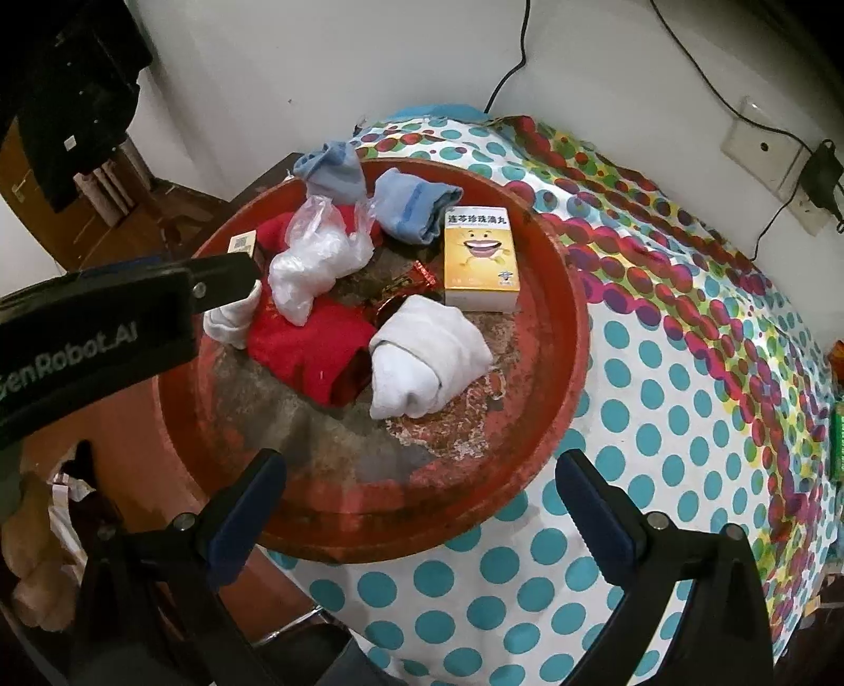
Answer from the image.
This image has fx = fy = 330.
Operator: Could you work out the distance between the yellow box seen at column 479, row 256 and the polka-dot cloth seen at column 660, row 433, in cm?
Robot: about 18.7 centimeters
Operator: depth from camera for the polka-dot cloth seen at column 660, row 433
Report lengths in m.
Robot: about 0.187 meters
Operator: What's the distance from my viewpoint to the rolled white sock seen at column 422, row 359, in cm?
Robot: about 16.7 centimeters
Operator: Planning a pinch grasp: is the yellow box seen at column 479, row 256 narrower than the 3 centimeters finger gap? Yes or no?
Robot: no
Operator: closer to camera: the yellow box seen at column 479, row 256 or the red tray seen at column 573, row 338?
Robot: the red tray
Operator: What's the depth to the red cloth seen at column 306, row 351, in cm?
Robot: about 18.1 centimeters
